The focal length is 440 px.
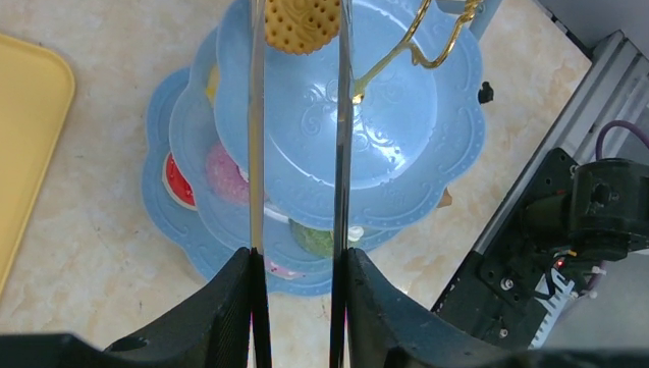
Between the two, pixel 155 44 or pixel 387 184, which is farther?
pixel 155 44

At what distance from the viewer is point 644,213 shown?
1.282 ft

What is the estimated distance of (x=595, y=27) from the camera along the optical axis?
25.56 inches

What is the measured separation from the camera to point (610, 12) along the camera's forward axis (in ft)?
2.051

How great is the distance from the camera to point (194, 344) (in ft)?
0.221

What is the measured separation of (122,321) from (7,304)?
0.305 ft

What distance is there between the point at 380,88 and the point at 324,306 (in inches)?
9.85

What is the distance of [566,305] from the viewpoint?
1.707 ft

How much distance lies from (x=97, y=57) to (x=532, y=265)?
50.7 centimetres

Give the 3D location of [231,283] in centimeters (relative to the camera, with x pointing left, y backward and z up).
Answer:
(2.3, -10.6, -2.4)

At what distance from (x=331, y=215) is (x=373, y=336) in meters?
0.144

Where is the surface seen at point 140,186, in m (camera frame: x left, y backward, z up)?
(0.171, -0.397, -0.002)

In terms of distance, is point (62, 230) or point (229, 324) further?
point (62, 230)

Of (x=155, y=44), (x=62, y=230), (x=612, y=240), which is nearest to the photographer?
(x=62, y=230)

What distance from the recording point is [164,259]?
0.392 m

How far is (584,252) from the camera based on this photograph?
41.5 cm

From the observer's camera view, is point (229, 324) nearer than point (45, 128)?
Yes

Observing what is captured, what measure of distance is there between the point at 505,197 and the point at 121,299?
42.8cm

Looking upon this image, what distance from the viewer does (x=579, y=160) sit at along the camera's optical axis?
1.861ft

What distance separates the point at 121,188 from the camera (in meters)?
0.392

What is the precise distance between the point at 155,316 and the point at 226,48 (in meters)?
0.265

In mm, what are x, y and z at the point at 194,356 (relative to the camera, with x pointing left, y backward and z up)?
(19, -62, -25)

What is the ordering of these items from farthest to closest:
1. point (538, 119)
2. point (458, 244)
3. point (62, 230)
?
point (538, 119) > point (458, 244) > point (62, 230)
